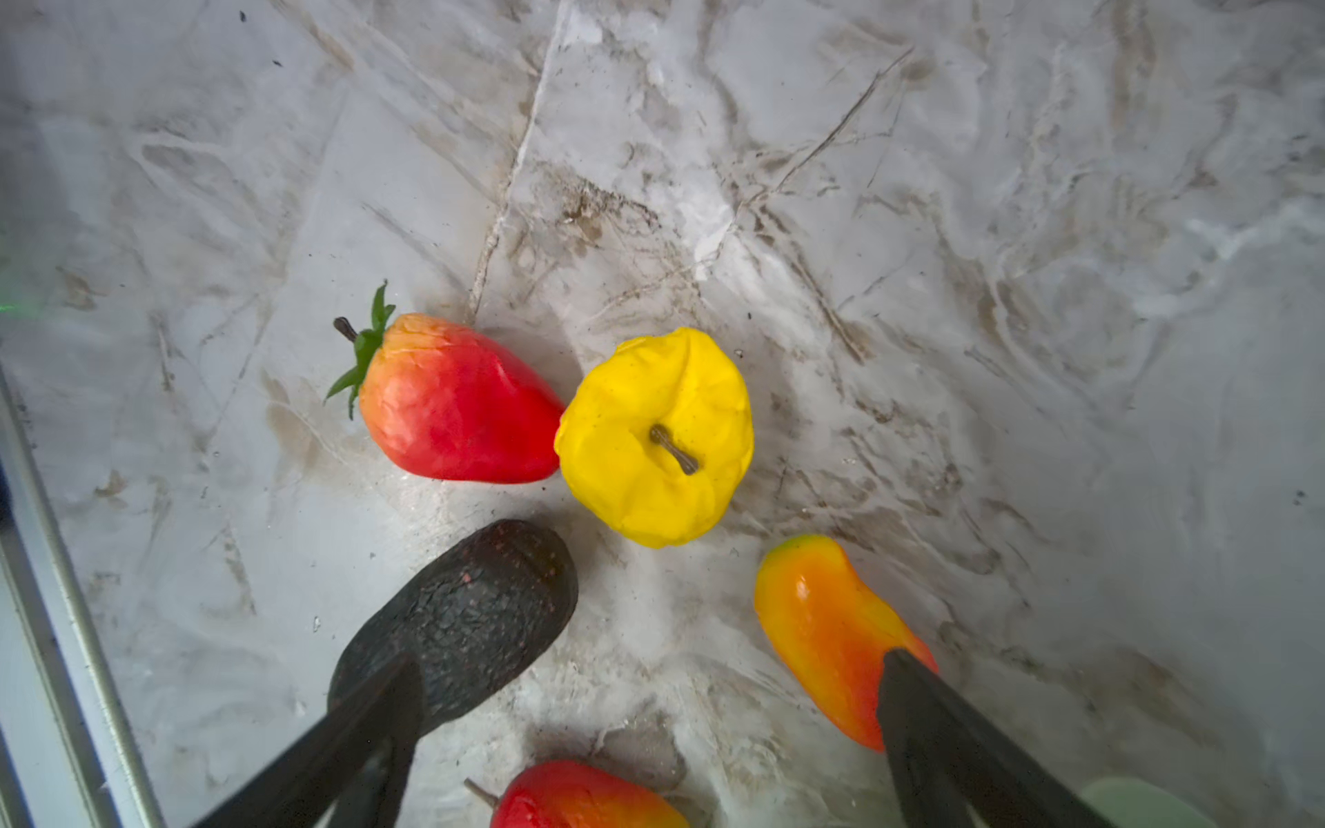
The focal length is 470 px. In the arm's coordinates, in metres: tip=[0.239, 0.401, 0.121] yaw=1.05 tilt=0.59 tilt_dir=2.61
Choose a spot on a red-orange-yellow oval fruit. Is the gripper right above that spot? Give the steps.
Red-orange-yellow oval fruit: pixel (830, 625)
Going straight down, the gripper lands at: (644, 570)
Gap right in the picture ~ 0.062 m
Gap up in the picture ~ -0.009 m
Picture right, in the arm's axes = (cos(yaw), sin(yaw)) = (cos(1.05), sin(1.05)) = (0.498, 0.867)
Picture up, in the arm's axes = (-sin(yaw), cos(yaw)) = (-0.867, 0.498)
Move = gap right * picture right + gap up * picture up = 0.062 * (0.498, 0.867) + (-0.009) * (-0.867, 0.498) = (0.039, 0.049) m
New position = tip + move = (0.239, 0.401) + (0.039, 0.049) = (0.278, 0.450) m
Length of the move = sqrt(0.039**2 + 0.049**2) = 0.063 m
Lined up (within 0.02 m)? 0.063 >= 0.02, so no
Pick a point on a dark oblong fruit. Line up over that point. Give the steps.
Dark oblong fruit: pixel (476, 616)
Going straight down, the gripper lands at: (644, 570)
Gap right in the picture ~ -0.052 m
Gap up in the picture ~ -0.003 m
Picture right, in the arm's axes = (cos(yaw), sin(yaw)) = (cos(1.05), sin(1.05)) = (0.498, 0.867)
Picture up, in the arm's axes = (-sin(yaw), cos(yaw)) = (-0.867, 0.498)
Move = gap right * picture right + gap up * picture up = -0.052 * (0.498, 0.867) + (-0.003) * (-0.867, 0.498) = (-0.023, -0.047) m
New position = tip + move = (0.239, 0.401) + (-0.023, -0.047) = (0.216, 0.354) m
Length of the move = sqrt((-0.023)**2 + (-0.047)**2) = 0.052 m
Lined up before the move (within 0.02 m)? 0.052 >= 0.02, so no
